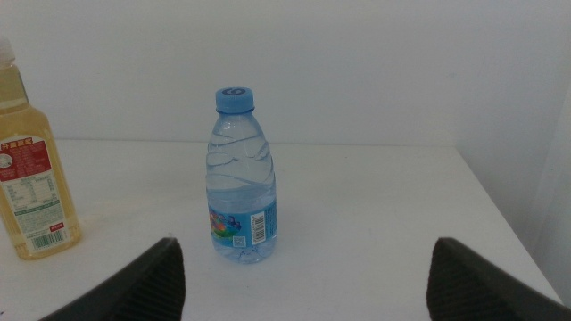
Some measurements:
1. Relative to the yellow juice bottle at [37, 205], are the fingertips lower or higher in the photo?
lower
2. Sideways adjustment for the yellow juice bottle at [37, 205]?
left 23.8cm
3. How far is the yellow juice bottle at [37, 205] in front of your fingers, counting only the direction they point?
~23.7cm
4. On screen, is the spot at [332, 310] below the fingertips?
yes
